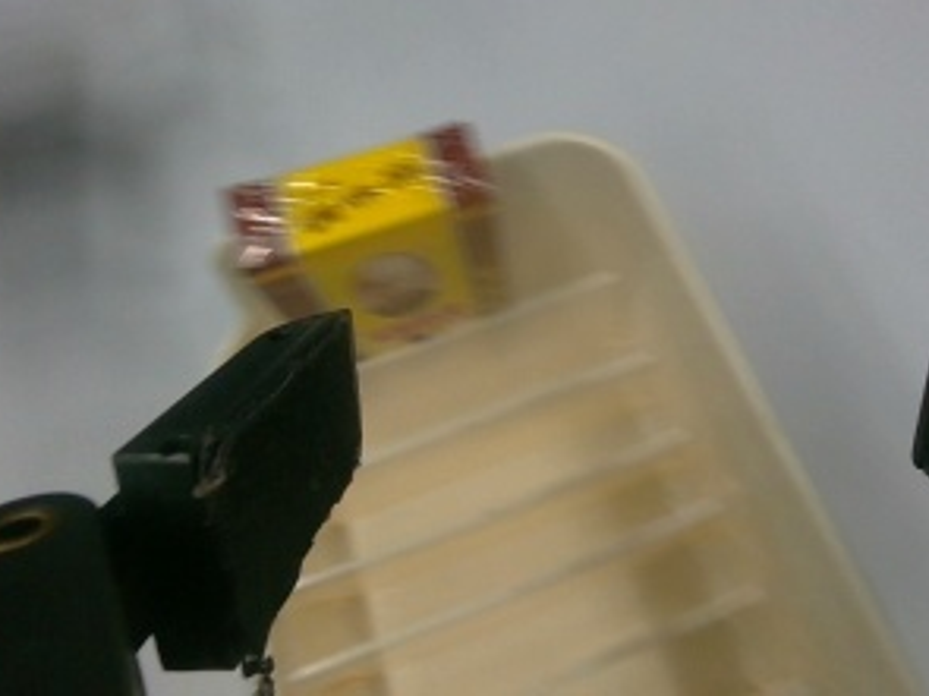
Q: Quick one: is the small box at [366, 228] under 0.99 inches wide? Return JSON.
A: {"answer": false}
